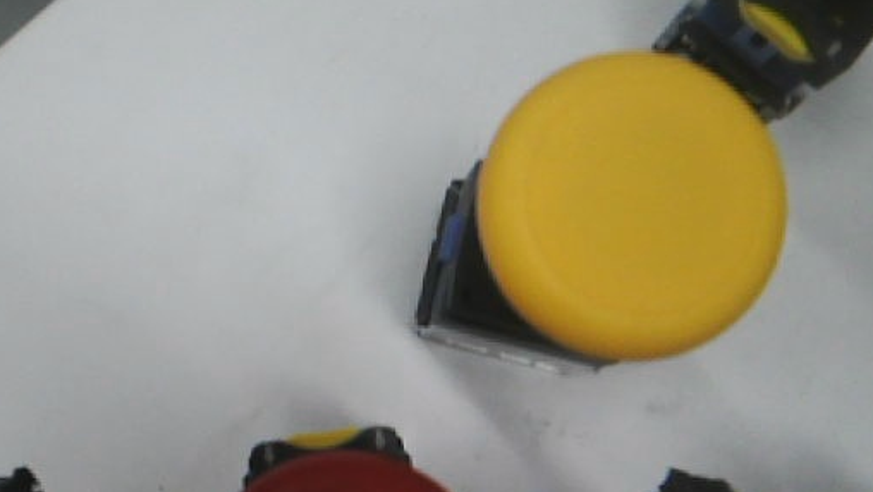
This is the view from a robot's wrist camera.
Looking at a transparency of this image from the side where it reads correctly, is the yellow button @ (633,207) to the left or right? Answer: right
Pushing the yellow button @ (633,207) from its left side in the image, would it travel toward the edge or the middle of the photo? Answer: the edge
